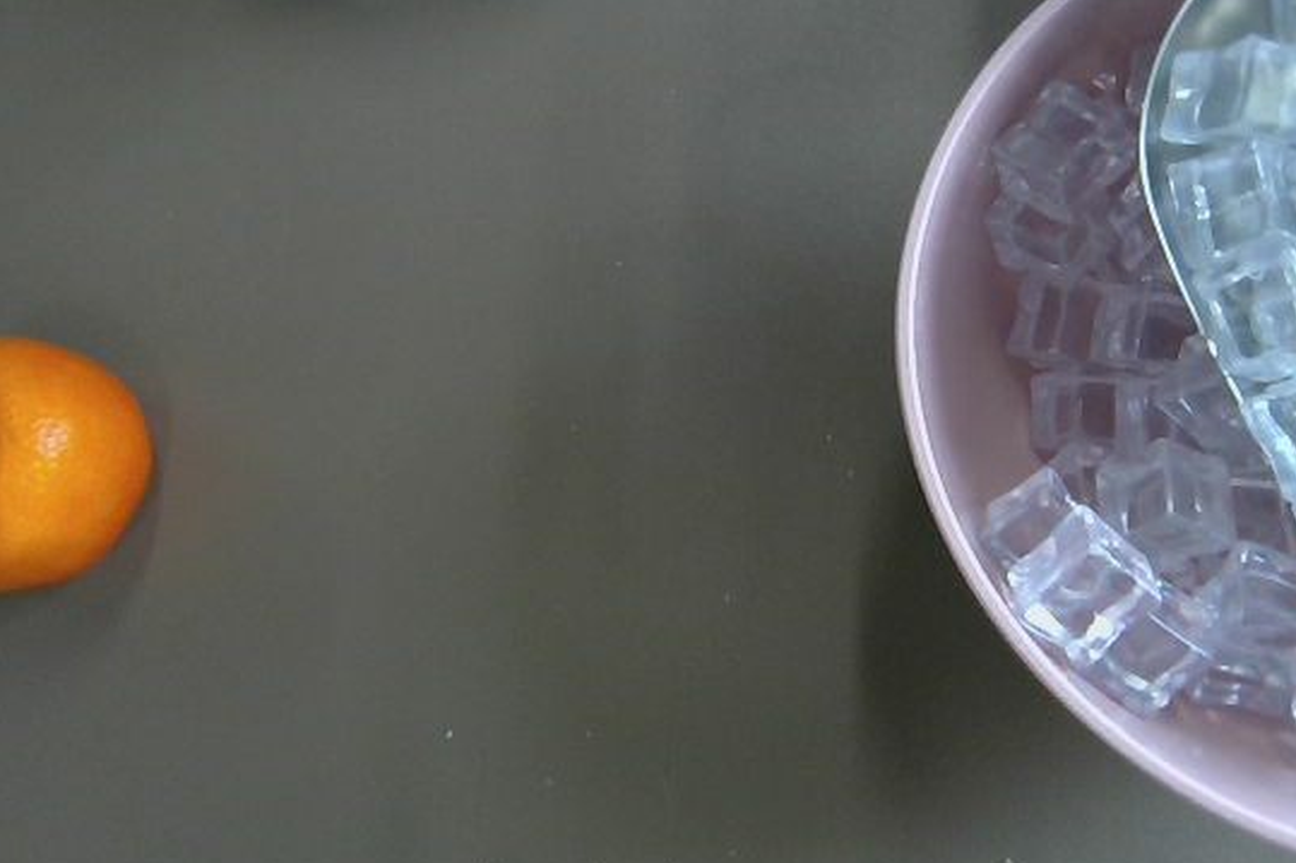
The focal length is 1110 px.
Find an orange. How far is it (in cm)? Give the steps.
Location: (34, 455)
Opposite edges: (33, 340), (33, 585)
Size in the image = 585 - 340 = 245 px
True size ≈ 6.9 cm
Distance = focal length × true size / size in the image = 1110 × 6.9 / 245 = 31.3 cm
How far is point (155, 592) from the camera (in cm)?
33.8
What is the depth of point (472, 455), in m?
0.335
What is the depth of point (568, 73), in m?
0.358
